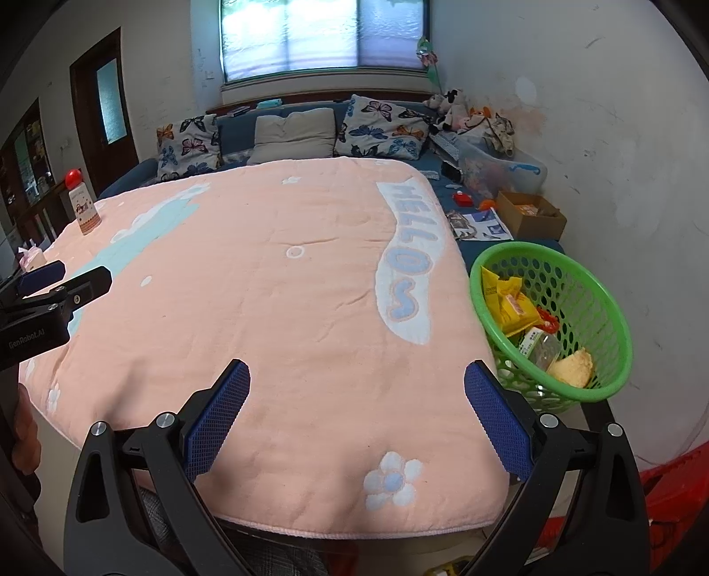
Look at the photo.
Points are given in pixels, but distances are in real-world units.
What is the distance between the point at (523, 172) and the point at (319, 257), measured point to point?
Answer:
1.041 meters
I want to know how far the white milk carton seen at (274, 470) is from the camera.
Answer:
I'd need a view that shows the white milk carton, and this one doesn't.
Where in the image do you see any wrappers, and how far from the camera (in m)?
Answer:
(514, 306), 0.301 meters
